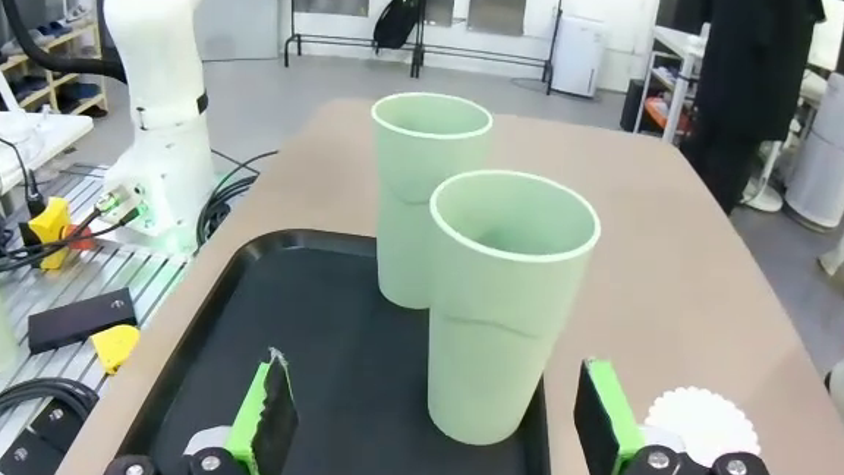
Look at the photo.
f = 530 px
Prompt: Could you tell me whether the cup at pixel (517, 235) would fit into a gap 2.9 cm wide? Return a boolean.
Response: False

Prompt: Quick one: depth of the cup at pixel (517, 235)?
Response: Approx. 31.2 cm.

